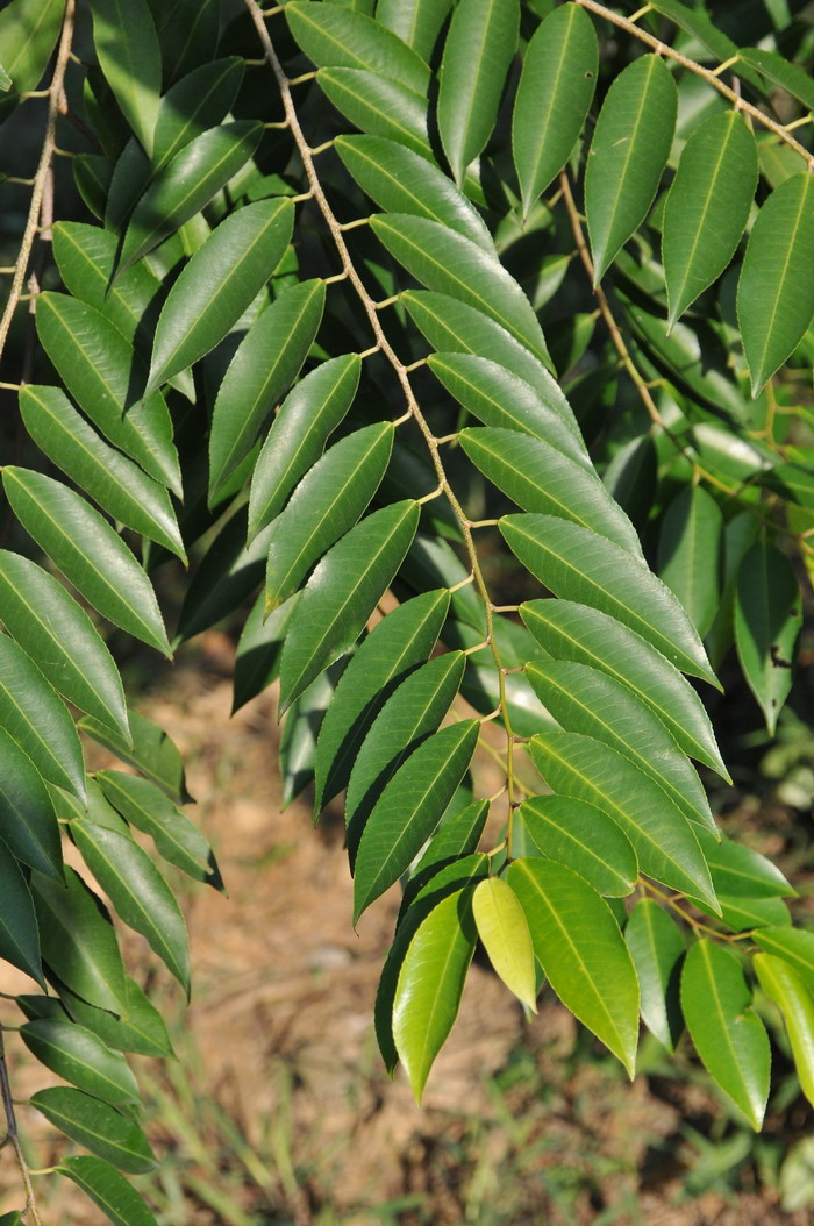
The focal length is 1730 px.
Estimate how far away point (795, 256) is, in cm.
57.0
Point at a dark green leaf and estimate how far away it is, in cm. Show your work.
Pixel: (629, 156)
Edge pixels: (594, 284), (654, 55)
Apparent size = sqrt((654 - 594)^2 + (284 - 55)^2) = 237 px
True size ≈ 8.0 cm
Distance from the camera = focal length * true size / apparent size = 1730 * 8.0 / 237 = 58.4 cm
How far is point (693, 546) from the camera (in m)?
0.684
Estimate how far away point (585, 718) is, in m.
0.522
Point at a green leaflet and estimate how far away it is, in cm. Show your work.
Pixel: (373, 686)
Edge pixels: (314, 810), (442, 589)
Apparent size = sqrt((442 - 314)^2 + (810 - 589)^2) = 255 px
True size ≈ 8.0 cm
Distance from the camera = focal length * true size / apparent size = 1730 * 8.0 / 255 = 54.3 cm
